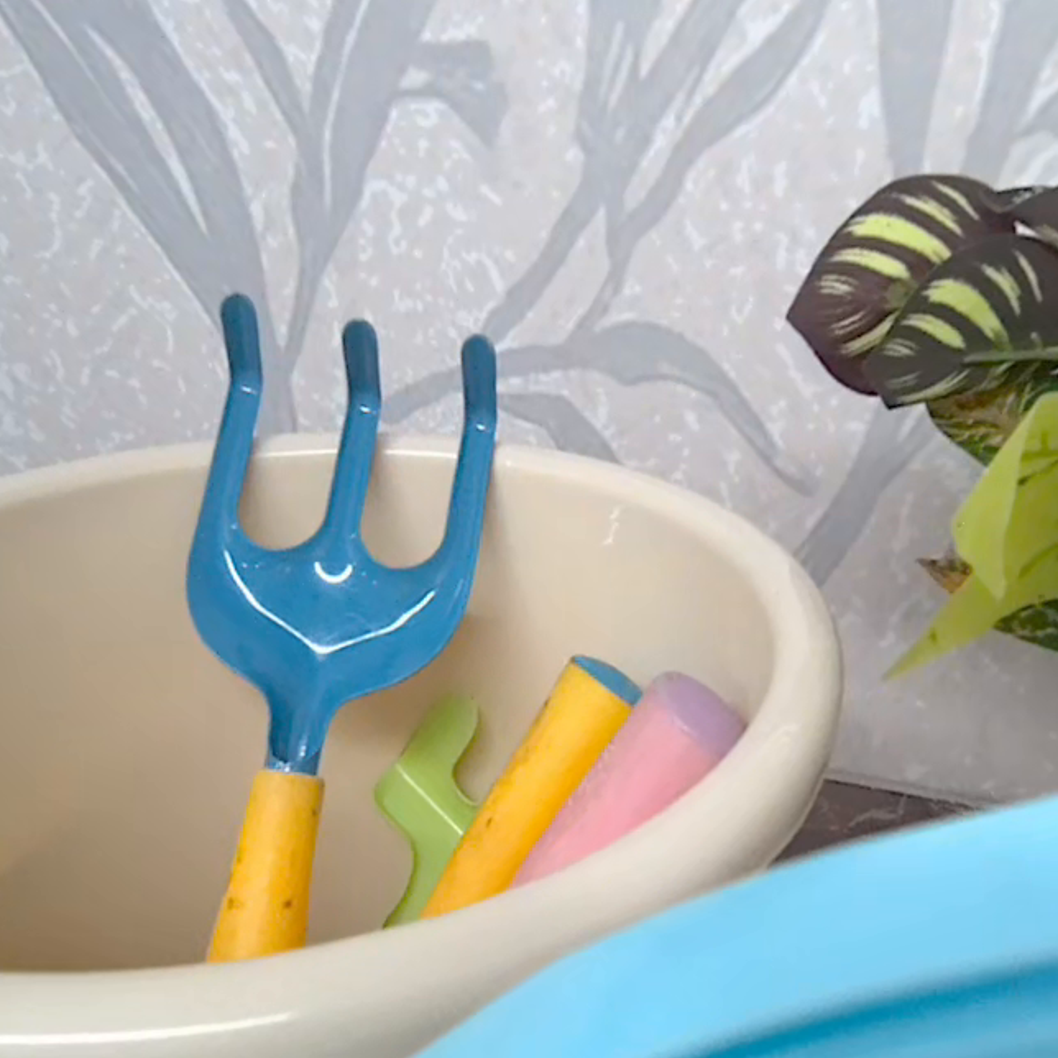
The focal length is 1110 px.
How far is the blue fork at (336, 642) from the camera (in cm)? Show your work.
True span ~ 6.0 cm
Opposite edges: (195, 624), (438, 655)
Span in pixels = sqrt((438 - 195)**2 + (655 - 624)**2) = 245 px
Distance from the camera = focal length * true span / span in pixels = 1110 * 6.0 / 245 = 27.2 cm
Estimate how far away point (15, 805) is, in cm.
25.4
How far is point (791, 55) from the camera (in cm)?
44.4
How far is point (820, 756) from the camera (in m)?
0.19
